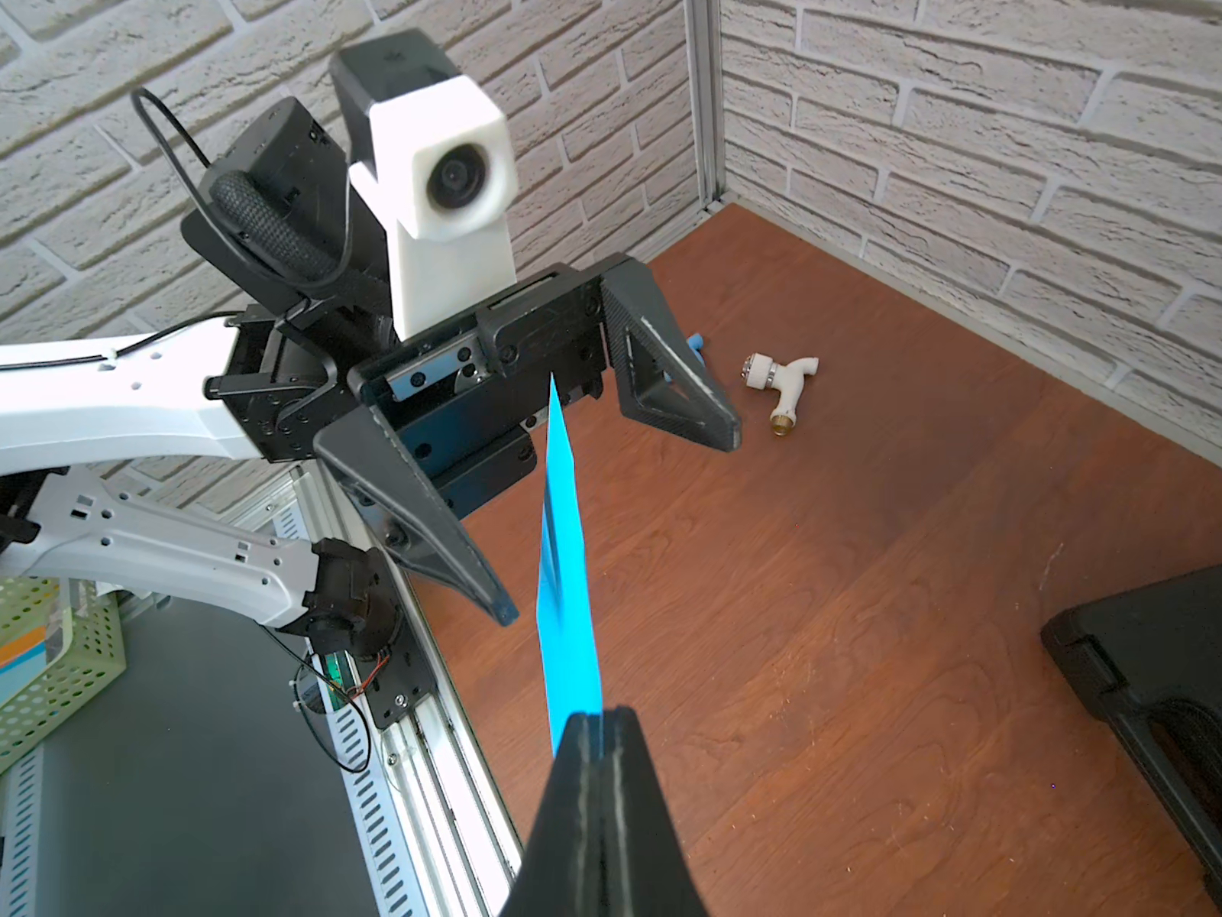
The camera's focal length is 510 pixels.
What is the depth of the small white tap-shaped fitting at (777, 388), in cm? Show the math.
True size ≈ 7.1 cm
Edges: (741, 373), (798, 397)
Size in the image = sqrt((798 - 741)^2 + (397 - 373)^2) = 62 px
Depth = focal length * true size / size in the image = 510 * 7.1 / 62 = 58.4 cm
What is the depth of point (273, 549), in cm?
48.6
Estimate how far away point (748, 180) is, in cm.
82.7
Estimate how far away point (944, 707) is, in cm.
43.9
